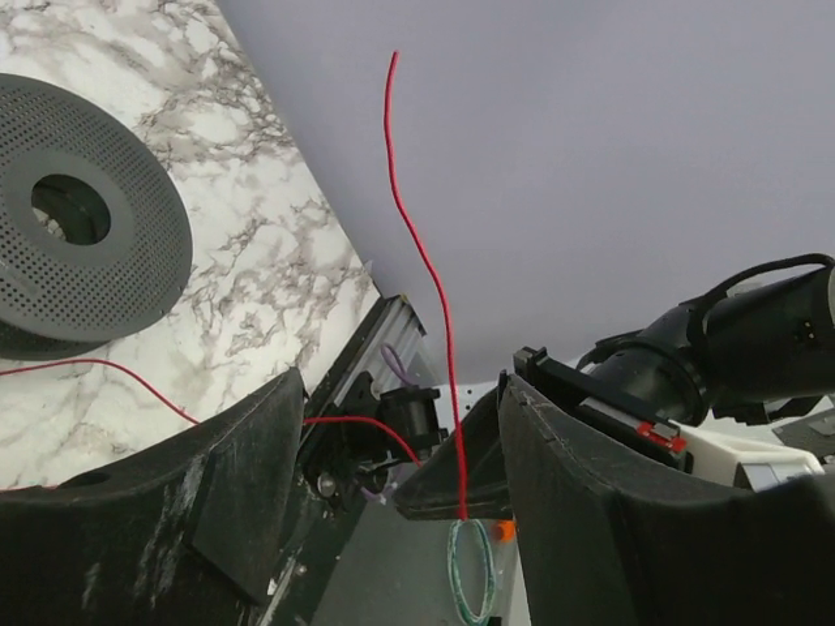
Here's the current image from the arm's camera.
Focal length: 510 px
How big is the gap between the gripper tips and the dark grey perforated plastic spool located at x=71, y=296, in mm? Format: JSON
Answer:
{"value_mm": 315}
